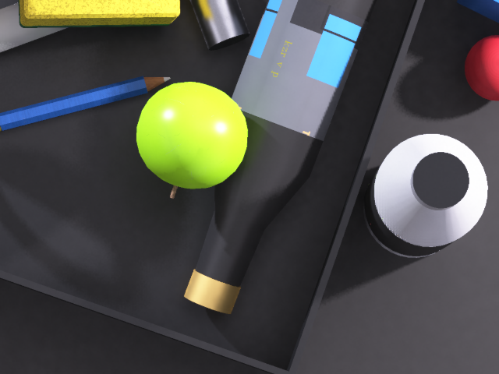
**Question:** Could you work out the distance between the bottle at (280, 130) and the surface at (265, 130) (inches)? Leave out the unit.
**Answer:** 0.3

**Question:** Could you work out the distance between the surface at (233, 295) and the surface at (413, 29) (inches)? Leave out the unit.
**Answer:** 7.5

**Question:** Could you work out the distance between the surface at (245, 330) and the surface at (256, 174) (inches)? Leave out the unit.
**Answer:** 4.1

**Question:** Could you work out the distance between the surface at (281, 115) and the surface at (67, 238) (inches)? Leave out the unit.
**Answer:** 6.2

